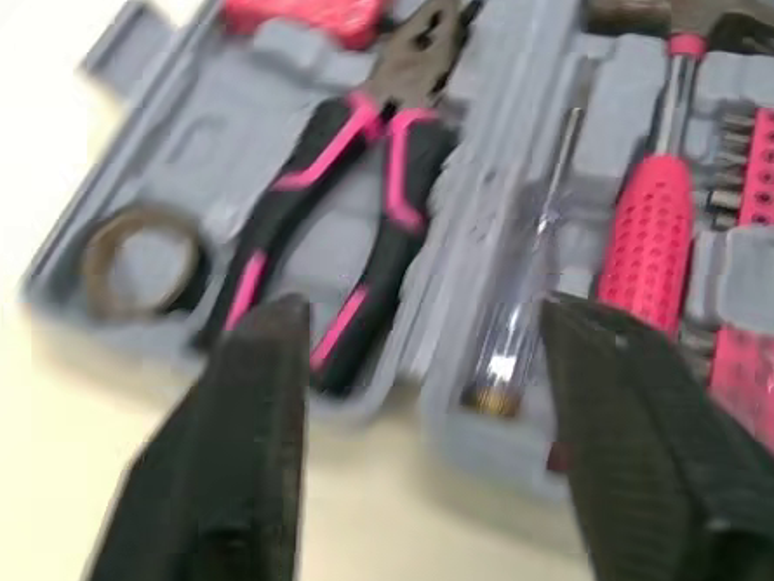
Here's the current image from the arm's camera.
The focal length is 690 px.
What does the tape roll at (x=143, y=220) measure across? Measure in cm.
4.1
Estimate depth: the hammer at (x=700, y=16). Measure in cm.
23.0
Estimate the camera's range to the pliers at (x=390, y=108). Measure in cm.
23.2
